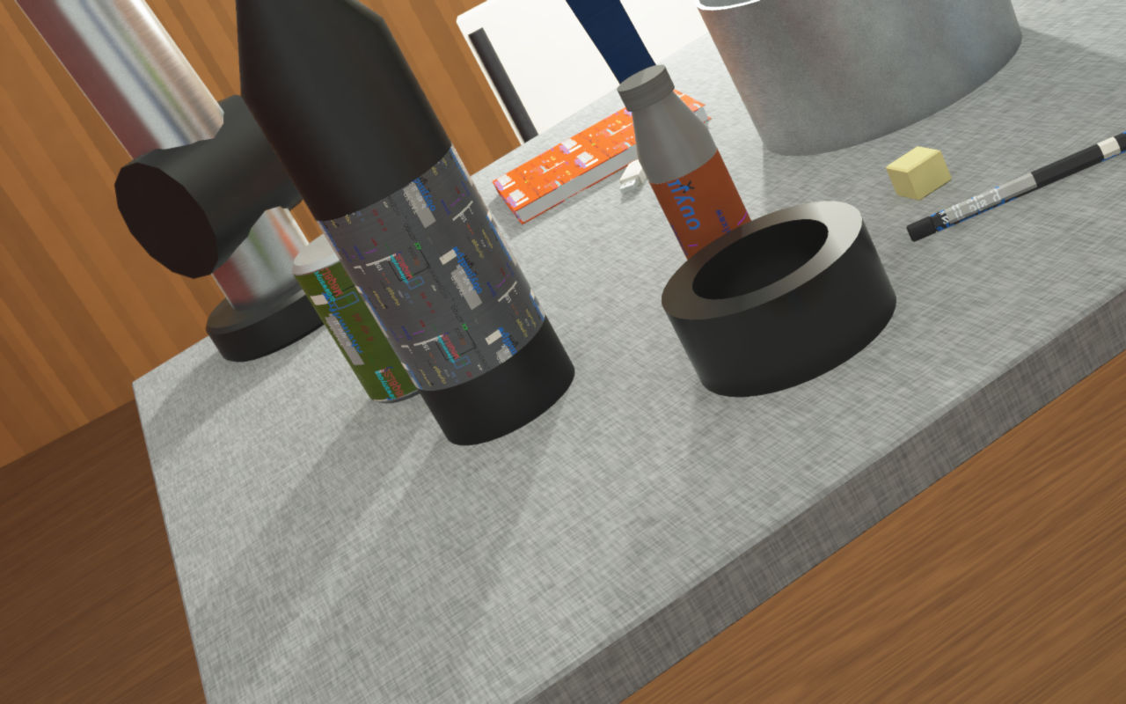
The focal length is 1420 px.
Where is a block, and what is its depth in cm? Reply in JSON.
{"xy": [918, 172], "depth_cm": 82.0}
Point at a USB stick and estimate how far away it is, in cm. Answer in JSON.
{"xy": [632, 177], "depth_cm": 109.2}
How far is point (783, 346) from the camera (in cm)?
69.6
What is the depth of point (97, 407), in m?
4.525
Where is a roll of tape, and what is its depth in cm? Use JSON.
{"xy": [786, 312], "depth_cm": 68.8}
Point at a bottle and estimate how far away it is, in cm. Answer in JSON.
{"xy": [681, 162], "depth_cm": 79.3}
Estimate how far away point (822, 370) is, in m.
0.702
